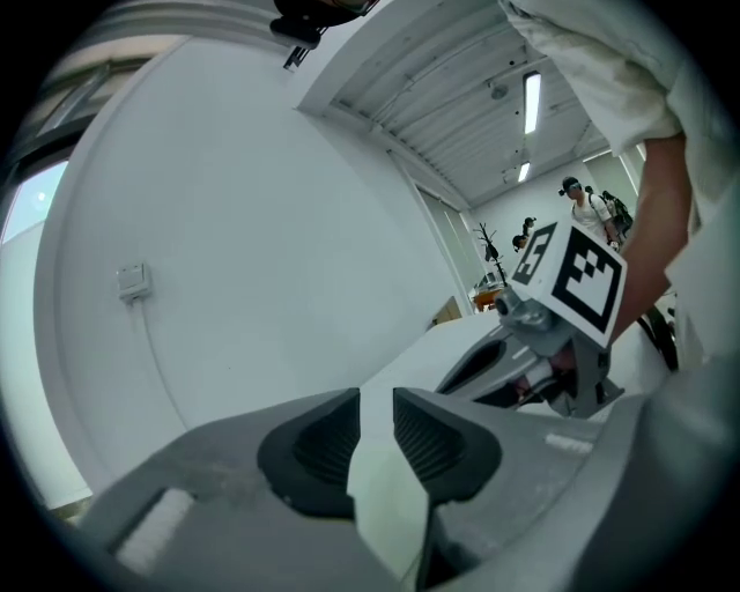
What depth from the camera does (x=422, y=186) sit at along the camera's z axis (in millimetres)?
2277

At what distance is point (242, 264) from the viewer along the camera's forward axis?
0.425 meters

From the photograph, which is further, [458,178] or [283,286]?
[458,178]

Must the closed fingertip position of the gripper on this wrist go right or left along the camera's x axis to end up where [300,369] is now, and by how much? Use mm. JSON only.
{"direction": "left", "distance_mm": 221}

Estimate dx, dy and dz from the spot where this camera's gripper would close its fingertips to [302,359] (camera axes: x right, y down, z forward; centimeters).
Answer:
(-21.8, 11.6, 36.2)

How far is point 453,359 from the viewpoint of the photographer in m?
0.422

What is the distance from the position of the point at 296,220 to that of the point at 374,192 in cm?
65.9

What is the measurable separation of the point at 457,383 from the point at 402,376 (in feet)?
1.049

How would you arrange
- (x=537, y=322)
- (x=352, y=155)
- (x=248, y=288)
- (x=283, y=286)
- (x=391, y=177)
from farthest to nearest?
(x=391, y=177), (x=352, y=155), (x=283, y=286), (x=248, y=288), (x=537, y=322)

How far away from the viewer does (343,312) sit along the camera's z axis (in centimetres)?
61.9

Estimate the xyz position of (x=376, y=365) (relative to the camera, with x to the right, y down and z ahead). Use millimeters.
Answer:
(6, 250, 645)

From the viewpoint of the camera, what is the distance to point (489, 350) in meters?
0.146

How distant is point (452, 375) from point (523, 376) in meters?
0.071

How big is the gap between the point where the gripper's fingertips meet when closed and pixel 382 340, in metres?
0.607

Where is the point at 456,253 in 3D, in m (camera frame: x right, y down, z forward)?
(1.256, -0.730, 2.504)

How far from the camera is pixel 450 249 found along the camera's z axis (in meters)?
2.379

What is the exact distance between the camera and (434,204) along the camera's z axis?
2.565 metres

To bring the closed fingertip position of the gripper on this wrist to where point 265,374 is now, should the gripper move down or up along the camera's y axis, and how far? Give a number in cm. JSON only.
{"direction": "down", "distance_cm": 13.7}

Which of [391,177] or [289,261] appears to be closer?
[289,261]

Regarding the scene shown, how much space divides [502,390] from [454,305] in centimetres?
134.3

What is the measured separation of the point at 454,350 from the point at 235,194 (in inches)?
33.76

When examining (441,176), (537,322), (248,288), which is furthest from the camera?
(441,176)

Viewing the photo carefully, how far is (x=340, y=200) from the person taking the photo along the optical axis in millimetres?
783

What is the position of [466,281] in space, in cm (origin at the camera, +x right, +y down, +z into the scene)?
(140.3, -29.8, 248.1)

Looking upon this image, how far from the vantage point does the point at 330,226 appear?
69.1 centimetres

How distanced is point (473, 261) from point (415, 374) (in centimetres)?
352.6
